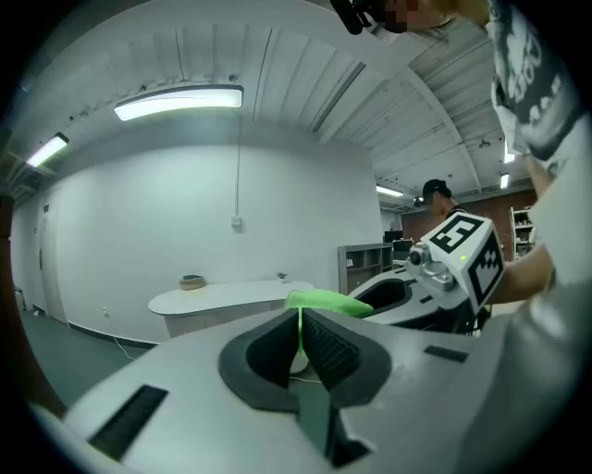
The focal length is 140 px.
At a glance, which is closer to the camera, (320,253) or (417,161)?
(320,253)

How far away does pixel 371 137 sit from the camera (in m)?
1.672

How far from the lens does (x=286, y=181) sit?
1462 mm

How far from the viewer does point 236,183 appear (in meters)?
1.291

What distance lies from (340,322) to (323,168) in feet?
5.990

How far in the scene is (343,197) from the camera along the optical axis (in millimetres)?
1701

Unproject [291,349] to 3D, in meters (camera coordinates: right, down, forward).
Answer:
(-0.004, 0.086, 0.091)

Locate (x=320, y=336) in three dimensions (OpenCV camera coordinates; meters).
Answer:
(0.015, 0.064, 0.079)

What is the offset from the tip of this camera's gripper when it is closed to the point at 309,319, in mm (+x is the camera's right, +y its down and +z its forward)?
(1, 8, -15)

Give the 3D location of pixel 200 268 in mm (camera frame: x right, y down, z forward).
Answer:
(-904, 284, 1141)

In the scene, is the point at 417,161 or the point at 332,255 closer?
the point at 332,255

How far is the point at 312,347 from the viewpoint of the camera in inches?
3.42

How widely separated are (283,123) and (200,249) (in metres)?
1.765

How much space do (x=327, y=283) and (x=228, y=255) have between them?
1.118 meters

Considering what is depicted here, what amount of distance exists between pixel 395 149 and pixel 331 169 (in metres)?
1.387

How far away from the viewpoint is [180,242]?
1.094 metres

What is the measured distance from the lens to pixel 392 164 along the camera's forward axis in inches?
90.12

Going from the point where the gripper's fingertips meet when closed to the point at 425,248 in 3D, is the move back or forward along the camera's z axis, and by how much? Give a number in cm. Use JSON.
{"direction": "forward", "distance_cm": 2.7}

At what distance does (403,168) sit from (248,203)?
3.187 meters

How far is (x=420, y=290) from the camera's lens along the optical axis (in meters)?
0.118

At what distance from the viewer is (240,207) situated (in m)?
1.297

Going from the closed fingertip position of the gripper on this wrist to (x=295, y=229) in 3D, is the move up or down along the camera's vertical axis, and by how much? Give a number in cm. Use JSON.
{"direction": "up", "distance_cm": 14.5}

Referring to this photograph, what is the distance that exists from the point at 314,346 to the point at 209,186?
1536mm

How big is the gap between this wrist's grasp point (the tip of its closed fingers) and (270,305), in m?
0.845

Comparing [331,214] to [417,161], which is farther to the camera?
[417,161]

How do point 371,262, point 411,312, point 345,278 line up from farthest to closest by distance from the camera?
1. point 371,262
2. point 345,278
3. point 411,312

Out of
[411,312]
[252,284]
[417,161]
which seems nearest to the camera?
[411,312]
